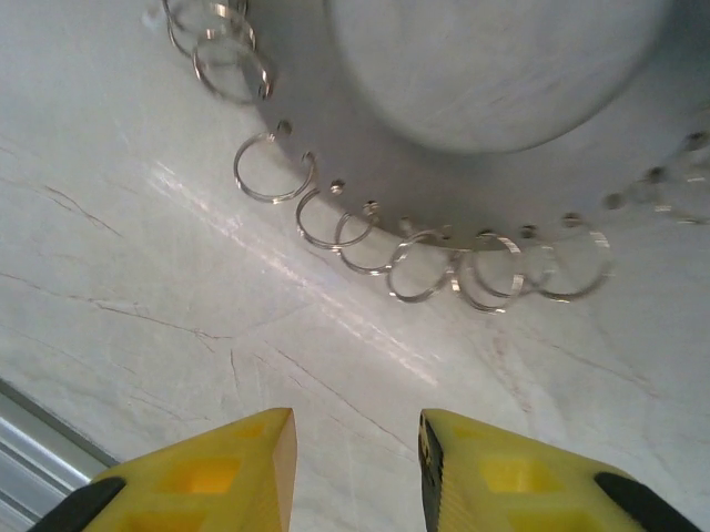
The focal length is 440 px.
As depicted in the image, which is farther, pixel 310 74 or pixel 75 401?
pixel 75 401

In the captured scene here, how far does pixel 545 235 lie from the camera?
12.6 cm

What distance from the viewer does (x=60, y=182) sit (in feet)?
0.495

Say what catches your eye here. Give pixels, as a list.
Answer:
- keyring (419,236)

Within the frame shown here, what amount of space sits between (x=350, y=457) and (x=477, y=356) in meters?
0.063

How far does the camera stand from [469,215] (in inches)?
5.03

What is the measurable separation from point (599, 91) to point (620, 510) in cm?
10.1

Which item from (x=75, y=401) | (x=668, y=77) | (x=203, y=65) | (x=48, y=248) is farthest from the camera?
(x=75, y=401)

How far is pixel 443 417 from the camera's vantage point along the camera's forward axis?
84mm

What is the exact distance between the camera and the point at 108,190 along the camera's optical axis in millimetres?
148

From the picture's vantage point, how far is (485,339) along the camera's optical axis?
0.139 meters

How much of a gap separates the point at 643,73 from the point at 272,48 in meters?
0.099

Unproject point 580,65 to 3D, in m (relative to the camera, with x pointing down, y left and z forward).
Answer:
(-0.052, -0.060, 0.111)

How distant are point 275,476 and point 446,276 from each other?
0.266 ft

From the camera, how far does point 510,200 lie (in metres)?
0.124

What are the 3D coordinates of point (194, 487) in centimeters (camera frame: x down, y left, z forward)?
(3.7, 2.6, 7.2)

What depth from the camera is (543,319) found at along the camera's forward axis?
133 millimetres

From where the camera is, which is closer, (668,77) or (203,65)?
(668,77)
